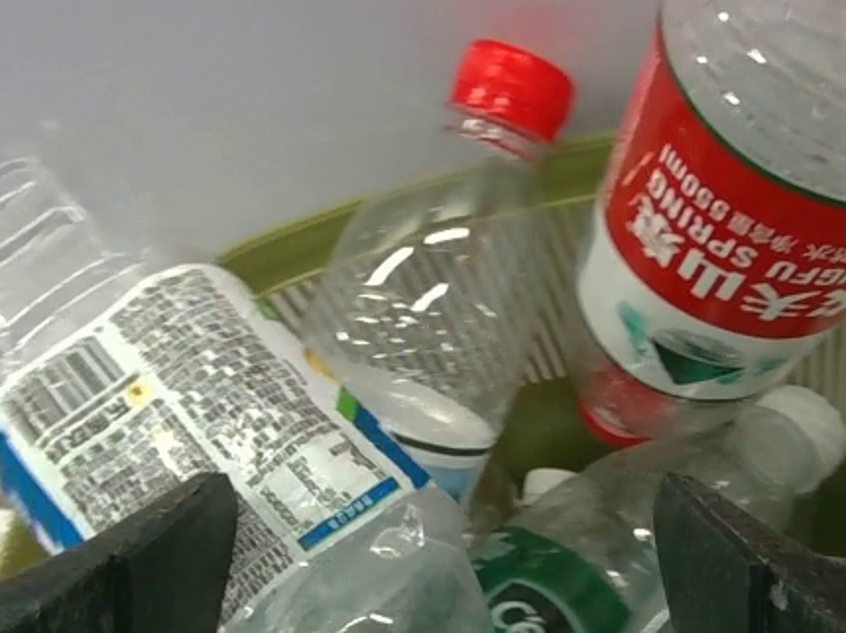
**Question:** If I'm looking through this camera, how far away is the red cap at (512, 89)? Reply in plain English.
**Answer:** Close to 0.207 m.

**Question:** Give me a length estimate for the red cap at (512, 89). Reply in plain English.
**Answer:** It comes to about 0.030 m.

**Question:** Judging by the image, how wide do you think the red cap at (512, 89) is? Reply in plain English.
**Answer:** It measures about 0.018 m.

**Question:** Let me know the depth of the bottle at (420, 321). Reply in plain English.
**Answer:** Roughly 0.202 m from the viewpoint.

